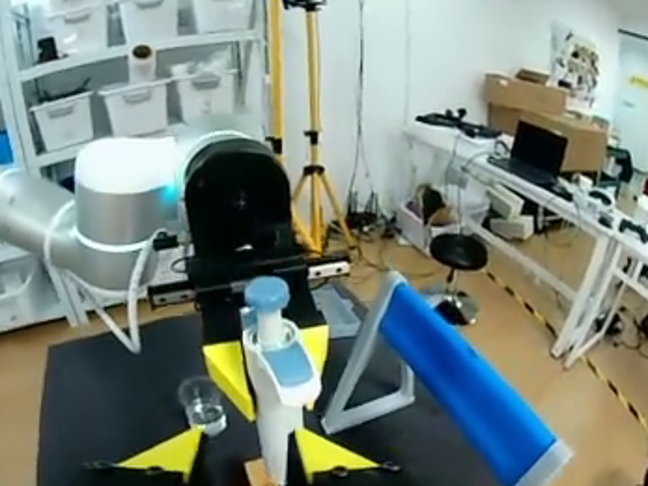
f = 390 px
- 39 cm: is pixel (219,335) farther than that from the camera?
- No.
- From pixel (548,204), how far is pixel (497,434)? In centimetres, please.
- Around 170 cm, point to point.
- Work out which of pixel (548,204) and pixel (465,167) is closer to the camera.
- Pixel (548,204) is nearer the lens.
- camera to pixel (368,180) distance pls
In centimetres, please.
- That's 294 cm.
- Pixel (465,167) is how far from pixel (60,337)? In centimetres, please.
- Estimated: 314 cm.
